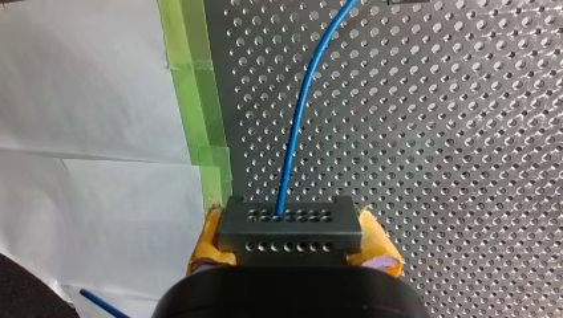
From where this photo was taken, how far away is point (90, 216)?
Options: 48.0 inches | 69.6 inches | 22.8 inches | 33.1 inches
22.8 inches
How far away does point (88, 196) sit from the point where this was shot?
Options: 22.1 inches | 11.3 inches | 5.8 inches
22.1 inches
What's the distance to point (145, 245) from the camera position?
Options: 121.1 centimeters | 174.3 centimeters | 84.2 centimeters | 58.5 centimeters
58.5 centimeters
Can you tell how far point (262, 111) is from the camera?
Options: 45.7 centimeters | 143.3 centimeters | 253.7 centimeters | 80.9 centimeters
45.7 centimeters
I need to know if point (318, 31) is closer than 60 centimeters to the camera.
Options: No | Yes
Yes
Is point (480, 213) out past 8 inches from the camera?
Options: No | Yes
Yes
